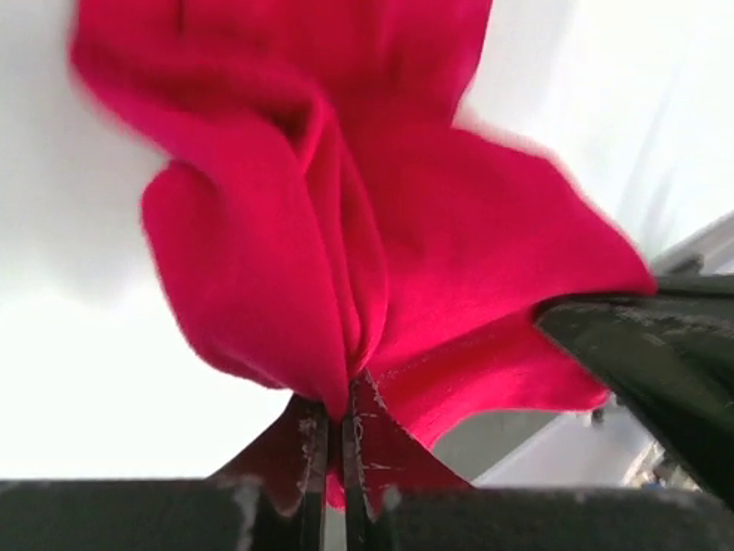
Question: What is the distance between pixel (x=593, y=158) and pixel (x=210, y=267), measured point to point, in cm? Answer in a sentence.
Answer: Pixel (x=593, y=158) and pixel (x=210, y=267) are 26.3 cm apart.

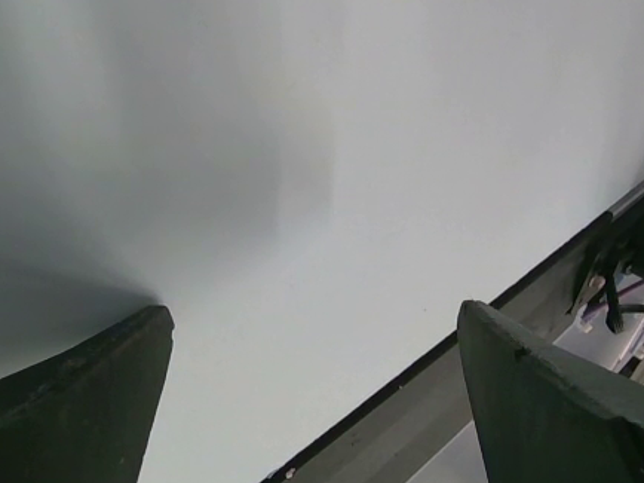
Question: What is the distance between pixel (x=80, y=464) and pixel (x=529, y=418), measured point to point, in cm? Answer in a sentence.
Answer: Pixel (x=80, y=464) and pixel (x=529, y=418) are 7.8 cm apart.

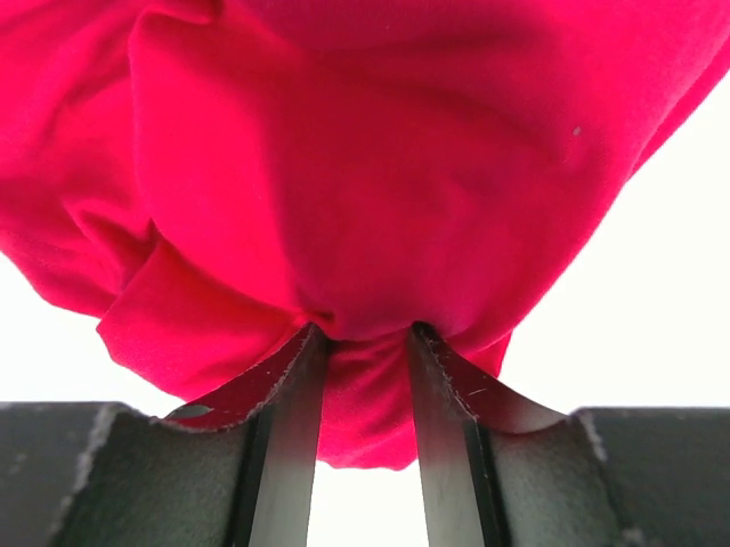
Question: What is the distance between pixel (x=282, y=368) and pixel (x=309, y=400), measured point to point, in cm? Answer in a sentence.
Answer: Pixel (x=282, y=368) and pixel (x=309, y=400) are 1.3 cm apart.

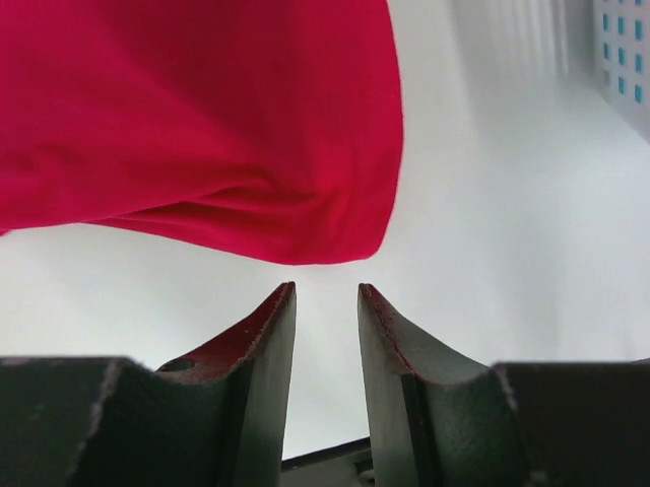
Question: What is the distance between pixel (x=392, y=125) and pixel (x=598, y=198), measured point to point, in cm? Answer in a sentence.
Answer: Pixel (x=392, y=125) and pixel (x=598, y=198) are 12.5 cm apart.

